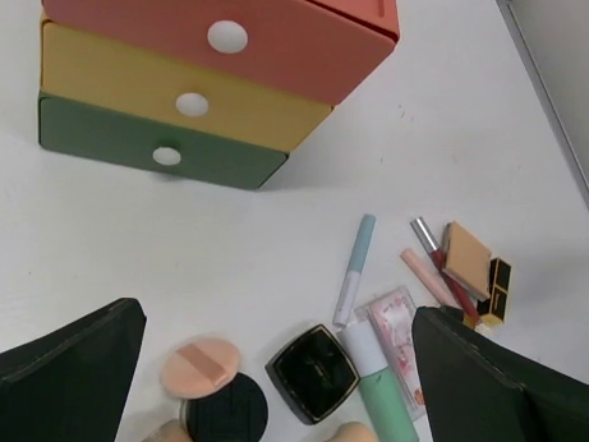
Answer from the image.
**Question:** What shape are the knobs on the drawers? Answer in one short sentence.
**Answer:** The drawer knobs are round.

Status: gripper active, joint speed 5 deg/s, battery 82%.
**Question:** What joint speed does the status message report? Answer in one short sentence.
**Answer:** The joint speed is 5 deg/s.

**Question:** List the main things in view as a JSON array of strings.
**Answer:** ["stack of red, yellow and green drawers", "peach puff", "round black item", "glossy black square item", "blue and white pen-like tube", "green tube with a white cap", "clear pink-patterned packet", "pink tube", "dark red tube with a silver end", "tan square item", "black and gold item", "black gripper fingers"]

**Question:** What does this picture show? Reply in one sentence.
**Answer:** A robot gripper's two dark fingers reach over a white surface with a stack of colourful drawers and a scattering of cosmetics-like items.

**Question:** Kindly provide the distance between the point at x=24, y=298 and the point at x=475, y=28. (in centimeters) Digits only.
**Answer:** 70.4

